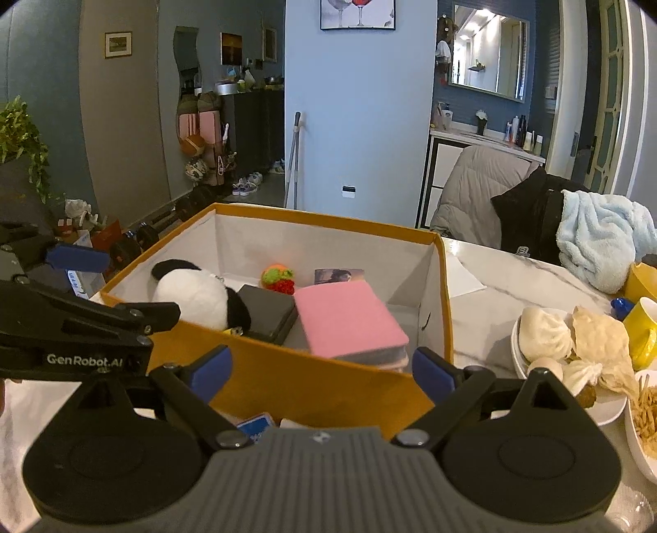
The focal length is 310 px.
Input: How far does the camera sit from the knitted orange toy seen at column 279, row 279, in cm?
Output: 38.2 centimetres.
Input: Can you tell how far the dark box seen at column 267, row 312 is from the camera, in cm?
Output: 33.4 centimetres.
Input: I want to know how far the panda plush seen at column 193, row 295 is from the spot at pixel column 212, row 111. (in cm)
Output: 272.8 centimetres.
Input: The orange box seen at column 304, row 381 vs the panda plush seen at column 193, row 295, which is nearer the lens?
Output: The orange box.
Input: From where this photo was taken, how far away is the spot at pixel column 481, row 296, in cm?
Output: 43.0 centimetres.
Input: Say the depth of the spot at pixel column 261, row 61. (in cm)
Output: 267.7 centimetres.
